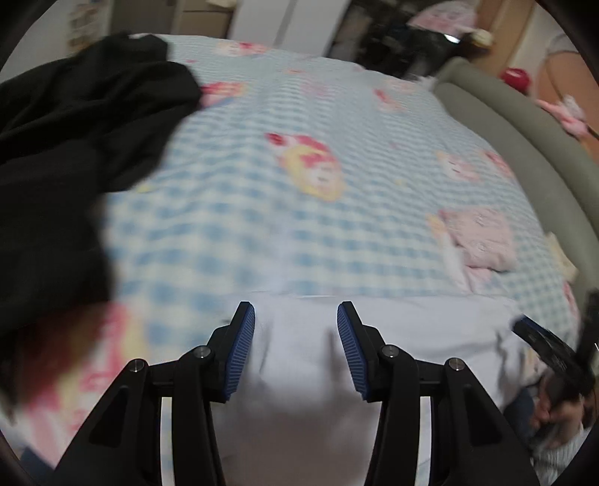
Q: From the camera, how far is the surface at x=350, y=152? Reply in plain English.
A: Roughly 15.1 inches from the viewpoint.
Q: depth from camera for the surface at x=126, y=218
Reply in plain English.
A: 6.7 inches or so.
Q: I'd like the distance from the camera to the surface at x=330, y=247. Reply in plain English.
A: It's about 9.2 inches away.
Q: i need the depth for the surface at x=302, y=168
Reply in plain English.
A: I'd say 11.1 inches.
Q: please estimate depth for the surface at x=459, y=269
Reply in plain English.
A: Close to 11.7 inches.
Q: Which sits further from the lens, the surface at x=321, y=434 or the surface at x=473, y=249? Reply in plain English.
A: The surface at x=473, y=249.
